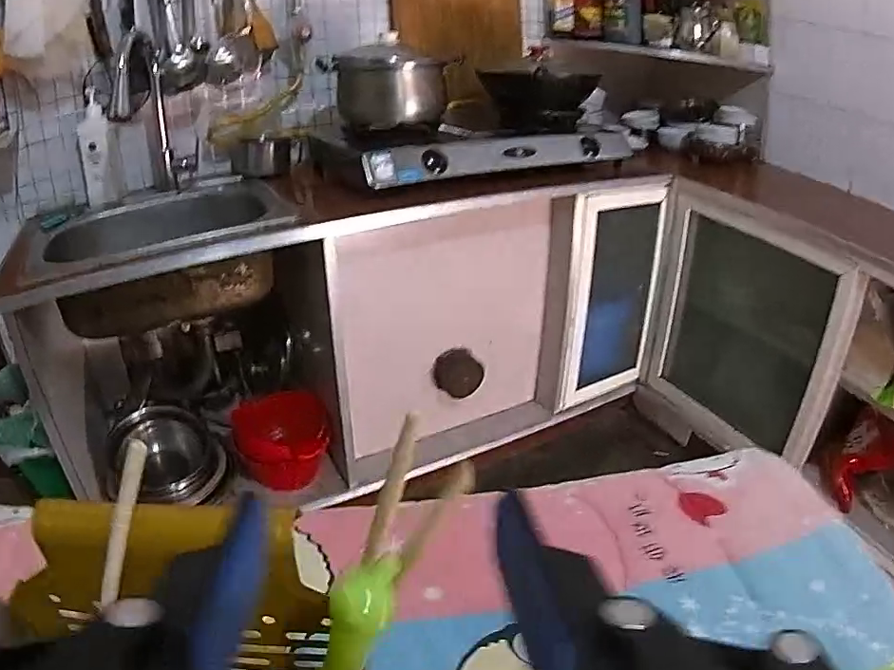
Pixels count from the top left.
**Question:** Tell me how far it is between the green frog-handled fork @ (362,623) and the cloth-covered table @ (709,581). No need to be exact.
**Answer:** The cloth-covered table lies at a distance from the green frog-handled fork of about 27 cm.

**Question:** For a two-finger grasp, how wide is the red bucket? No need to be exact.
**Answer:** The span of the red bucket from edge to edge is 21 cm.

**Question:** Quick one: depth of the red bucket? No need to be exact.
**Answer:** In camera coordinates, the red bucket has a depth of 128 cm.

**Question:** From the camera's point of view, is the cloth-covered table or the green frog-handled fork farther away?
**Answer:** Of the green frog-handled fork and the cloth-covered table, the one with the larger depth is the cloth-covered table.

